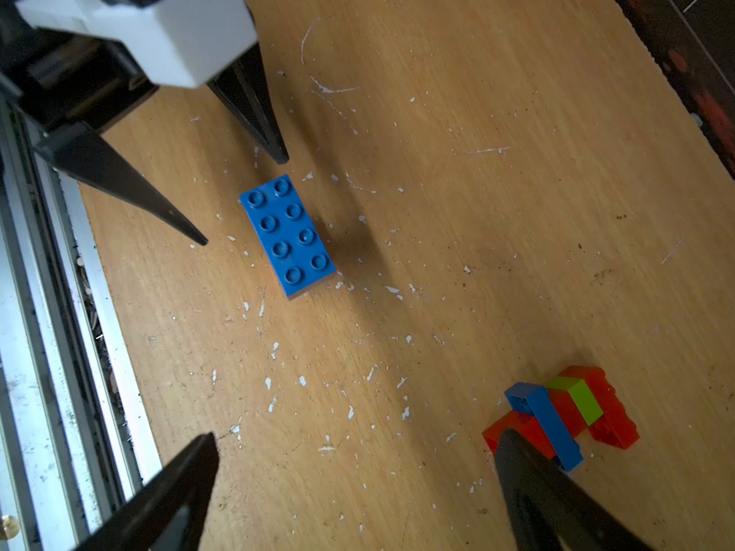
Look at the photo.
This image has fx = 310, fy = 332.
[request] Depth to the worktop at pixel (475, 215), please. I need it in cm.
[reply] 33.5 cm
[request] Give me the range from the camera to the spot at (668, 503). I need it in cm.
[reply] 30.8 cm
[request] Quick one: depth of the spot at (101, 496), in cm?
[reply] 22.6 cm
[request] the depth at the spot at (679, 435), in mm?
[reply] 325 mm
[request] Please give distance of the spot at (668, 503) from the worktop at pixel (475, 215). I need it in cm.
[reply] 30.9 cm
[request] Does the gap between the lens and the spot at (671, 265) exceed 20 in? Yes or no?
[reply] No
